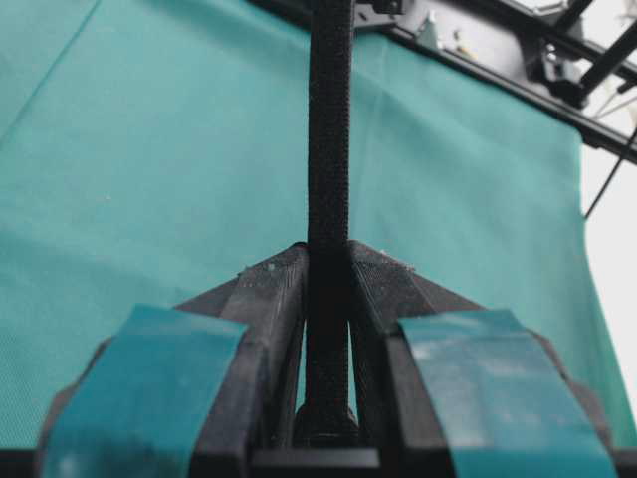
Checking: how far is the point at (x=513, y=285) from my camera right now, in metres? 0.515 m
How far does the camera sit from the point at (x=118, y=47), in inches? 19.2 in
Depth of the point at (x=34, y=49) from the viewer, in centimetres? 45.2 cm
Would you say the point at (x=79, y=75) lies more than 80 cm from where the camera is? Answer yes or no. no
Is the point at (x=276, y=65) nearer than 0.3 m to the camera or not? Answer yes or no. no
